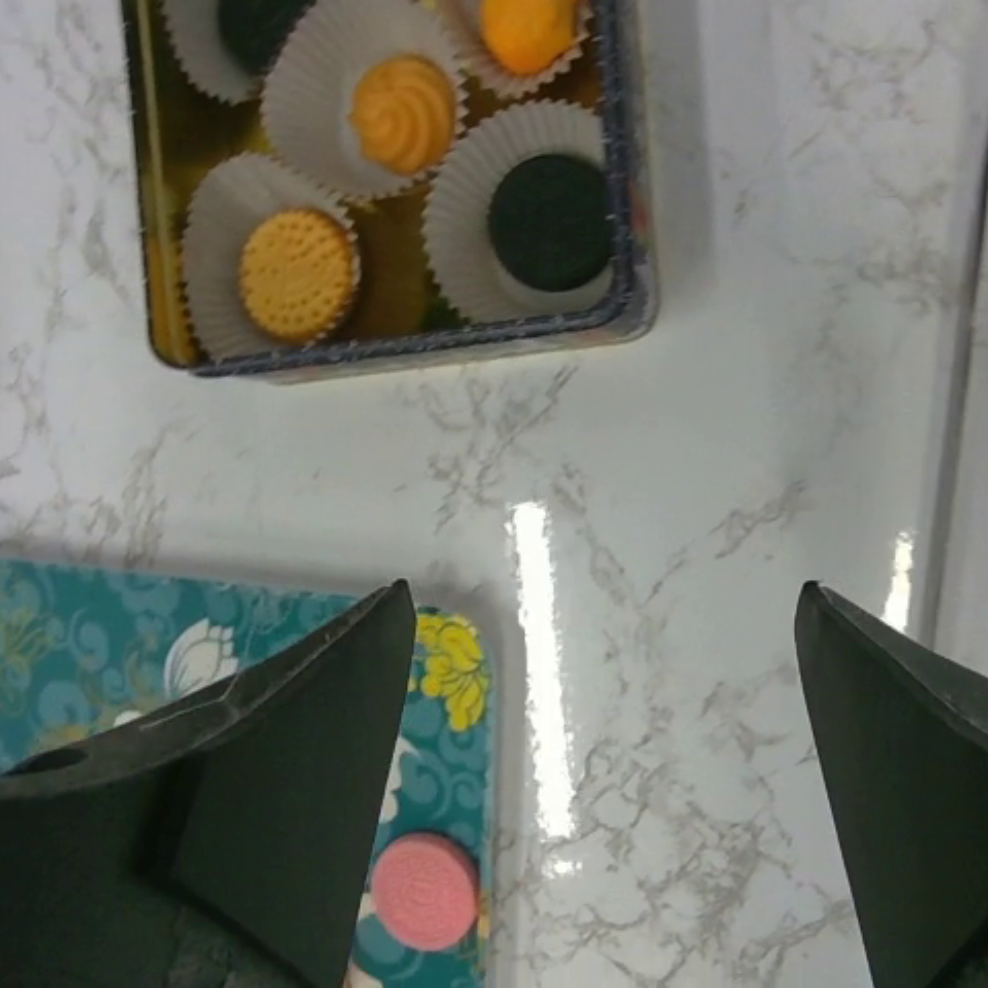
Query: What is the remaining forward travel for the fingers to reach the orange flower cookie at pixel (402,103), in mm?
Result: 209
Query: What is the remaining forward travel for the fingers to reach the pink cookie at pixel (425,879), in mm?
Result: 7
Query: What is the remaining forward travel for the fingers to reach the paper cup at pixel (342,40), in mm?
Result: 228
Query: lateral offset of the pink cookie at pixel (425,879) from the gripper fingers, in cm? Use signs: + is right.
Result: -7.0
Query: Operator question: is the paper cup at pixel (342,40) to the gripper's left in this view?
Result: yes
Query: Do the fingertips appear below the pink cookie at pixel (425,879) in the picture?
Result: no
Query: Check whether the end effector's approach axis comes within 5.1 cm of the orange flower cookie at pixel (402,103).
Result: no
